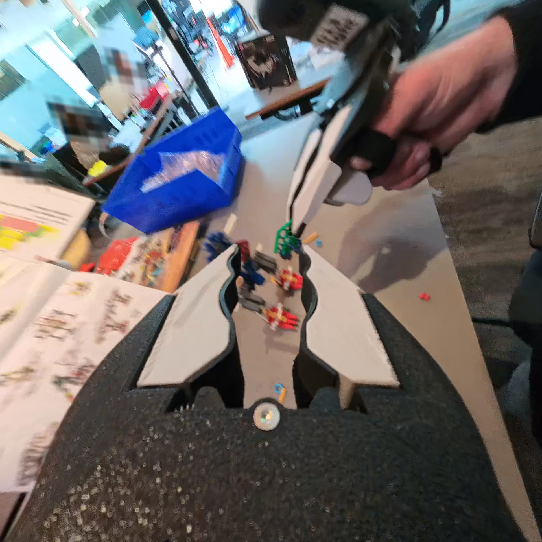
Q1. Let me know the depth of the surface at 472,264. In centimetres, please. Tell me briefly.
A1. The distance between the lens and the surface at 472,264 is 107.3 cm.

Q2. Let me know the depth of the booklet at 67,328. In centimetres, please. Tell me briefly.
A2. The distance between the lens and the booklet at 67,328 is 22.1 cm.

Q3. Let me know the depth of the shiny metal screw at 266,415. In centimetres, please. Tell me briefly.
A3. The distance between the lens and the shiny metal screw at 266,415 is 5.2 cm.

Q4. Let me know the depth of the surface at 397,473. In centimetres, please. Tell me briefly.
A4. The distance between the lens and the surface at 397,473 is 4.3 cm.

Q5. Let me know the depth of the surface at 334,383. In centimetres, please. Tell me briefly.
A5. The distance between the lens and the surface at 334,383 is 6.4 cm.

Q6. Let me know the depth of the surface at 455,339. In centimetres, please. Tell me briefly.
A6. The distance between the lens and the surface at 455,339 is 20.8 cm.

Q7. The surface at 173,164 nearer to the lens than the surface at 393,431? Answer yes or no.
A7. no

